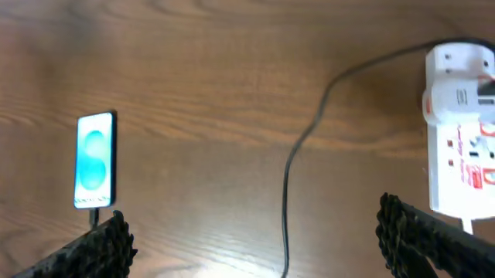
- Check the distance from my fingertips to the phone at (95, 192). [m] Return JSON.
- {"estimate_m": 0.394}
